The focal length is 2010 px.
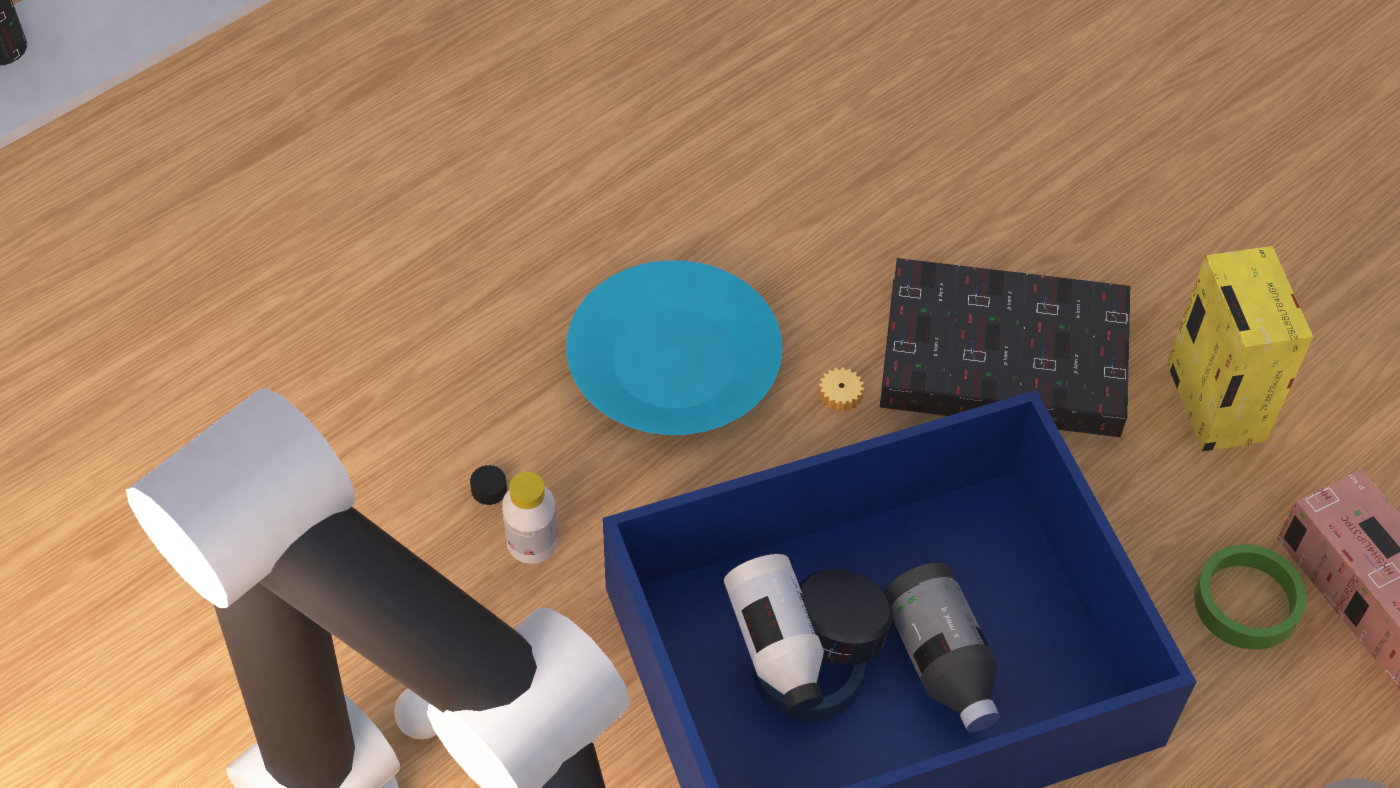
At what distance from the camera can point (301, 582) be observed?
1.193 meters

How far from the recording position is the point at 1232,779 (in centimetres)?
168.3

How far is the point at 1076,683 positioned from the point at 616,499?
0.440 m

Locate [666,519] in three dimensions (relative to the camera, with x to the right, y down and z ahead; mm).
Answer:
(-28, 106, 1698)

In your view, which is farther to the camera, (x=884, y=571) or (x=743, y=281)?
(x=743, y=281)

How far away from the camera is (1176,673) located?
1.611 m

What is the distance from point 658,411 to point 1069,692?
0.456m

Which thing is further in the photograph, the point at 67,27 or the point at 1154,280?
the point at 67,27

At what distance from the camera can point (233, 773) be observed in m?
1.533

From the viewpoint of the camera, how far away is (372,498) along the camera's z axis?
5.991ft

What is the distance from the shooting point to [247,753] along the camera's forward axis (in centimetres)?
153.8

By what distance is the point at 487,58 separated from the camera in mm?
2142

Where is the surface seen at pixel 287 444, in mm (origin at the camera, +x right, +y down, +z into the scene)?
(-240, 29, 1168)

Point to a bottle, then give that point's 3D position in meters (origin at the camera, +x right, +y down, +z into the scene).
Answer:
(945, 642), at (0.205, 0.208, 1.678)

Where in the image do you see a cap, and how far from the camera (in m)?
(488,485), 1.816 m

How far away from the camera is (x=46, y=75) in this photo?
209.7 centimetres

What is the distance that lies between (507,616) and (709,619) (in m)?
0.177

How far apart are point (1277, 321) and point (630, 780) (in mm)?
685

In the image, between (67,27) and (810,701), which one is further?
(67,27)
